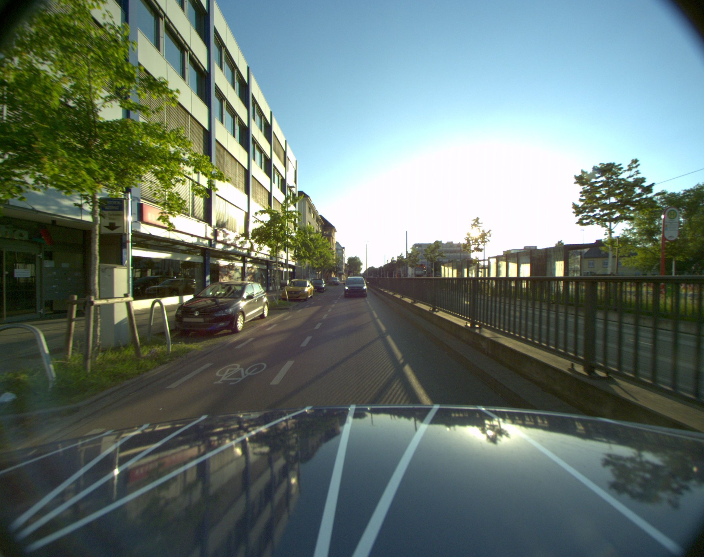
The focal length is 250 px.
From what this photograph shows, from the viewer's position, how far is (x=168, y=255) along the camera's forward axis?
1164 cm

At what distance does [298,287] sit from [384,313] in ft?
27.4

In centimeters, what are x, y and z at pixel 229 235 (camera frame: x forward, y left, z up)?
(1609, 807, 297)

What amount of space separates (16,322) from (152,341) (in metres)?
5.35

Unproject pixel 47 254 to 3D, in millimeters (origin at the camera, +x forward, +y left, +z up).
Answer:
(8092, 10010, 880)

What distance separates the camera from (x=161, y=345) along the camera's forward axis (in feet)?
19.4

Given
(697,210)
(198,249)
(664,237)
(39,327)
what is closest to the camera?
(39,327)

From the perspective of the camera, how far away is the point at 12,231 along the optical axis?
719cm

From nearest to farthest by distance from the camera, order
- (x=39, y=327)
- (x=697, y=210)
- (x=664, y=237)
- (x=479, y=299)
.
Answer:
(x=479, y=299) < (x=39, y=327) < (x=664, y=237) < (x=697, y=210)

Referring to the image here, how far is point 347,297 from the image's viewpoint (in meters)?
19.8

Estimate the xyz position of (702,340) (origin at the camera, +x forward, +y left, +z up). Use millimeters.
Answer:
(5291, -7472, -1270)

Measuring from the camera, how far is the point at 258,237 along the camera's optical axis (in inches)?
502

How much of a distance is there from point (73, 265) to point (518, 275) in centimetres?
2231

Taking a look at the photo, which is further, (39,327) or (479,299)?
(39,327)

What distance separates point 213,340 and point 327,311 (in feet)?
20.5

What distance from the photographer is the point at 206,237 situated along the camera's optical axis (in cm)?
1363

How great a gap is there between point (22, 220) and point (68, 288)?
2693mm

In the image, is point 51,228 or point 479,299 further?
point 51,228

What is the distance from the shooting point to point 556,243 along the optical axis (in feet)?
95.6

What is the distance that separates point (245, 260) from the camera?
19.5 meters

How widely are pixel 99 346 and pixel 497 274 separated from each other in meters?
21.0

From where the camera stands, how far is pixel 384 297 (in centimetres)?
1807

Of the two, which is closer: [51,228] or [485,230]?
[51,228]
